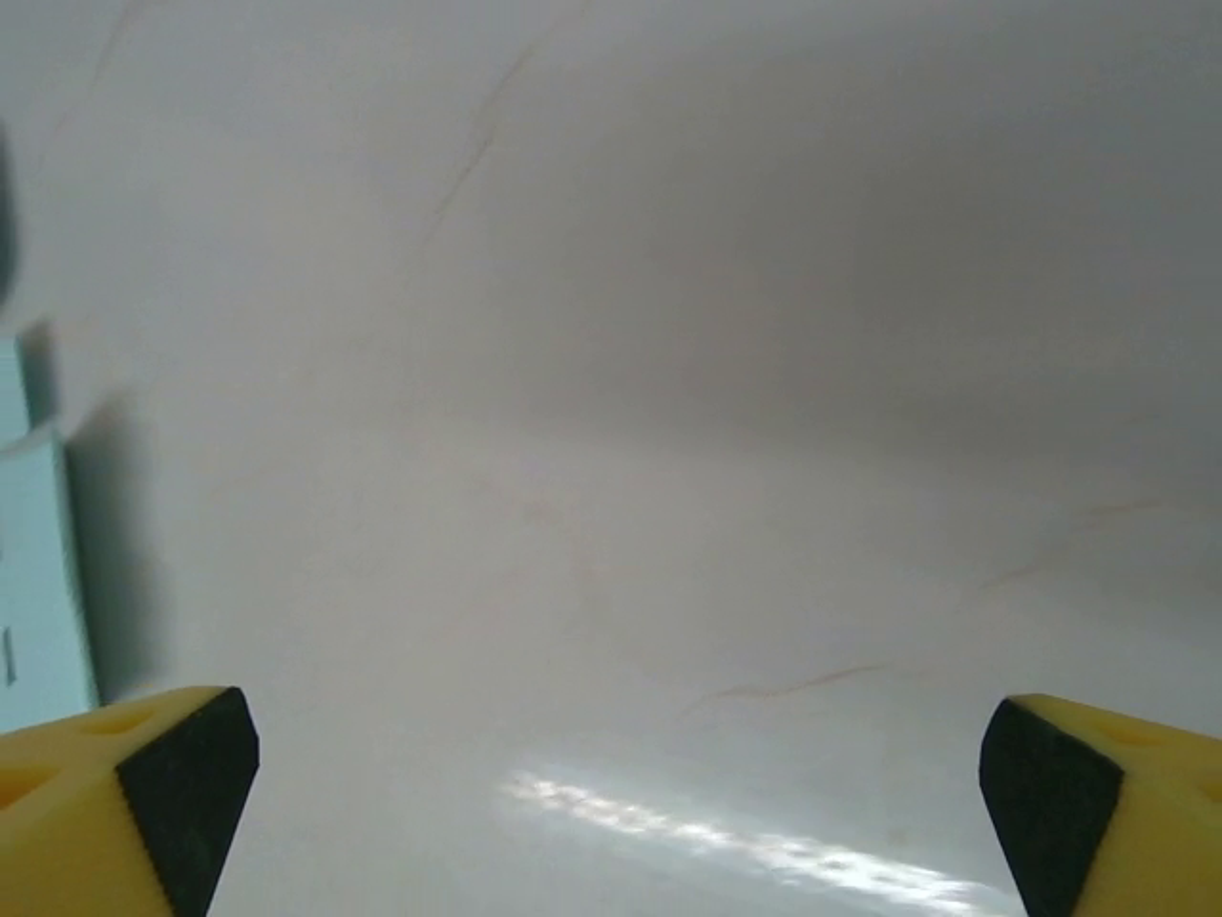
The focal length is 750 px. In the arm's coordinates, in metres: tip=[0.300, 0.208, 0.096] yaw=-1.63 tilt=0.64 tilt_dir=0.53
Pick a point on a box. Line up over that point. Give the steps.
Box: at (39, 554)
Going straight down, the gripper lands at: (750, 627)
Offset right in the image ≈ -0.254 m
Offset up in the image ≈ 0.007 m
Image right, in the arm's axes = (cos(yaw), sin(yaw)) = (cos(-1.63), sin(-1.63)) = (-0.059, -0.998)
Image up, in the arm's axes = (-sin(yaw), cos(yaw)) = (0.998, -0.059)
Move = offset right × image right + offset up × image up = -0.254 × (-0.059, -0.998) + 0.007 × (0.998, -0.059) = (0.022, 0.253) m
Goal = tip + move = (0.300, 0.208) + (0.022, 0.253) = (0.322, 0.461) m
Length of the move = √(0.022² + 0.253²) = 0.254 m
Lined up already (within 0.02 m)? 0.254 ≥ 0.02, so no
